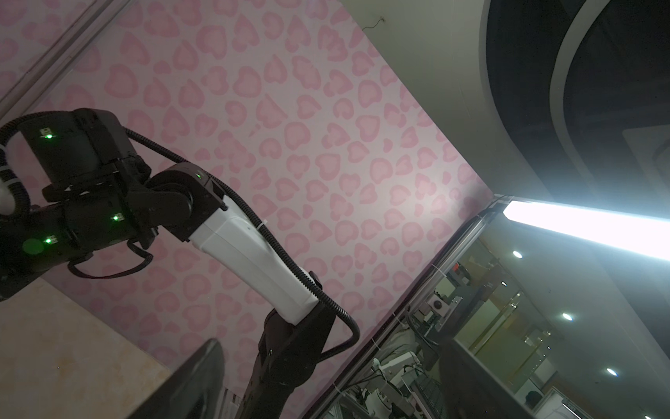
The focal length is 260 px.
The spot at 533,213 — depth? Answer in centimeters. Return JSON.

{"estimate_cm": 66.0}

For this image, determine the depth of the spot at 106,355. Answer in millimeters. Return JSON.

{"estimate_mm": 553}

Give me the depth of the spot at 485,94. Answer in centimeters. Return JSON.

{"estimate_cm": 209.3}

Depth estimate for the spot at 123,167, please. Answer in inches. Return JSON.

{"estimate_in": 10.0}

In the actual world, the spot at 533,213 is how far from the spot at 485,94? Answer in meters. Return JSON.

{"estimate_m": 1.814}

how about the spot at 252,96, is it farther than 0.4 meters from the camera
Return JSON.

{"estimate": true}

